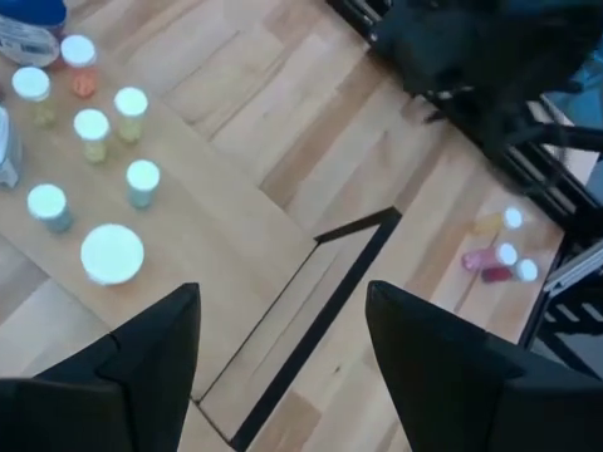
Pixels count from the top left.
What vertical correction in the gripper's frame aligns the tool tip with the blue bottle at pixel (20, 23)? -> up 10.1 cm
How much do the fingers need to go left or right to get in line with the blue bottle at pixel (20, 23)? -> left 19.0 cm
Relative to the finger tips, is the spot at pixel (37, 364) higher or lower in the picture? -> lower
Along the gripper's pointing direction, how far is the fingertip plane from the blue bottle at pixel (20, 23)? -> 25.9 cm
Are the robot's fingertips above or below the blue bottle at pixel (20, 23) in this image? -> below
